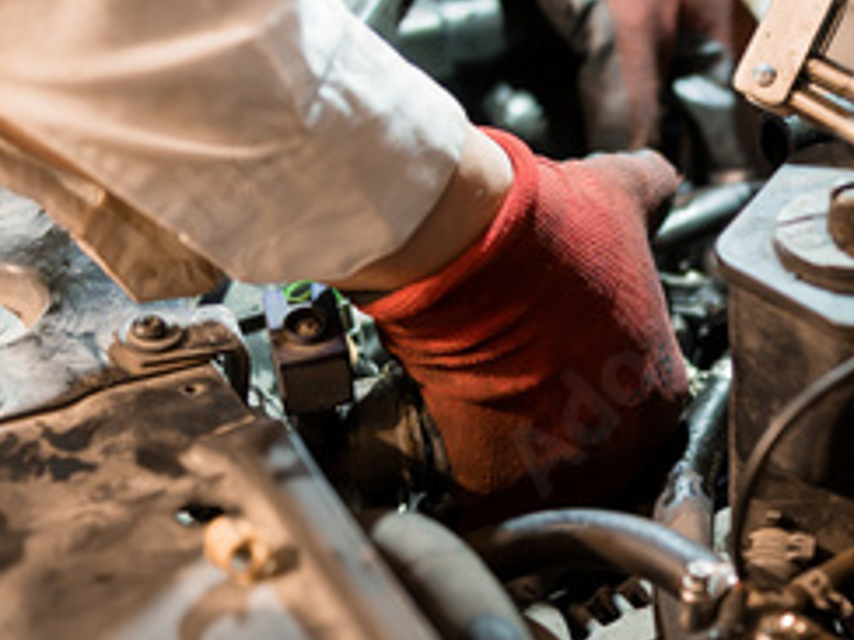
Q1. Could a parallel gripper set to 17 centimetres close around the red work glove at (547, 337)?
A1. yes

Q2. For this image, determine the depth of the red work glove at (547, 337). Round it. Say it as you would aloud.
A2. eighty centimetres

